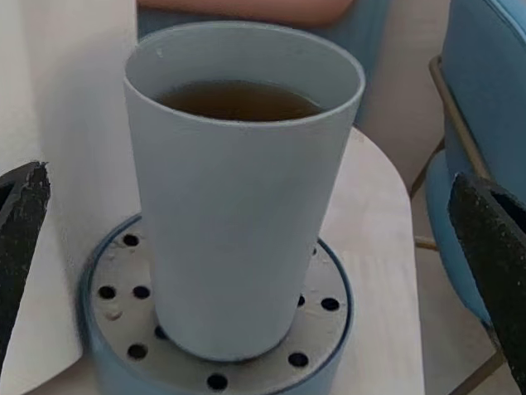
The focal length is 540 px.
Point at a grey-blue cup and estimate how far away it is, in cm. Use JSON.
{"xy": [234, 177], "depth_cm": 17.1}
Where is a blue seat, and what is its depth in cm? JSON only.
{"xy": [507, 71], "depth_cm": 65.6}
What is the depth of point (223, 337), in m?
0.23
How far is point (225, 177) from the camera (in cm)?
17.1
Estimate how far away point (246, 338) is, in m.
0.23
